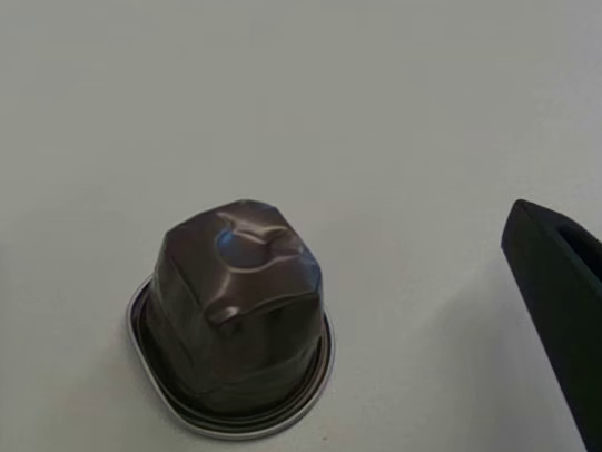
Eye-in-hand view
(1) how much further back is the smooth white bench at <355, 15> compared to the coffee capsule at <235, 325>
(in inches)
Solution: 3.9
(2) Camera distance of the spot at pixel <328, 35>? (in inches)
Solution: 7.6
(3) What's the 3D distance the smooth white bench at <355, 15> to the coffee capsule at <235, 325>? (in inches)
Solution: 4.9
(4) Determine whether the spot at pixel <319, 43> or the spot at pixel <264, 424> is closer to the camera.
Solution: spot at pixel <264, 424>
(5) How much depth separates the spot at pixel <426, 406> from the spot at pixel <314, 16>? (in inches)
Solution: 2.5
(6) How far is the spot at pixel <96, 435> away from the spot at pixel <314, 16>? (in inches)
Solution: 5.0
